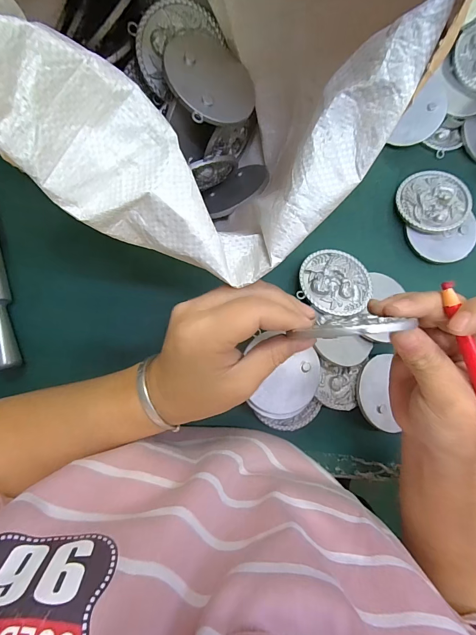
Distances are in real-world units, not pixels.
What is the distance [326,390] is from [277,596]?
0.186 m

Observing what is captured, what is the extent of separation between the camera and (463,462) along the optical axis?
0.216 metres

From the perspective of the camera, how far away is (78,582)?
135 millimetres

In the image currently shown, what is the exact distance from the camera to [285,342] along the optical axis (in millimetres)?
207

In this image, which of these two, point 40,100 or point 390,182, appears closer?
point 40,100

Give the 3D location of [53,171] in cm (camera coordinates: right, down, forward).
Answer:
(-8.7, -6.9, 15.8)

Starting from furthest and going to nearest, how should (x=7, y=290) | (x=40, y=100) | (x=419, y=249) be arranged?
(x=419, y=249)
(x=7, y=290)
(x=40, y=100)

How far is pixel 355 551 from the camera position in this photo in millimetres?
201

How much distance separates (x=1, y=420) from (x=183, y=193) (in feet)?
0.615

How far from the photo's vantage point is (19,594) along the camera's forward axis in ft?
0.422

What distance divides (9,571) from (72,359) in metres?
0.202

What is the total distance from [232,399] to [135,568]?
94 millimetres

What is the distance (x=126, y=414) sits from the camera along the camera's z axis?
0.218 meters

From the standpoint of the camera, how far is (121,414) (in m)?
0.218

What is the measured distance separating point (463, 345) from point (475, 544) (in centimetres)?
14.8

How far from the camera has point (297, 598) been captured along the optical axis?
0.510ft

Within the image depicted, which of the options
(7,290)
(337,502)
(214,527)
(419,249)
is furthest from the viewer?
(419,249)

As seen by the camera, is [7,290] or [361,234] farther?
[361,234]

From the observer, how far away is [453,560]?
0.793 ft

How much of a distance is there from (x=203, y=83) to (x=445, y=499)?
1.139ft

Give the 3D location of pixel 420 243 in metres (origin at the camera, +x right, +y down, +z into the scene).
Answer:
(0.194, -0.079, 0.356)

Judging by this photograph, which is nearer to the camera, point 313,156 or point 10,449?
point 313,156

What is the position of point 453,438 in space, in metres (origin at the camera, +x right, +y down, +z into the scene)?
(0.133, 0.074, 0.206)
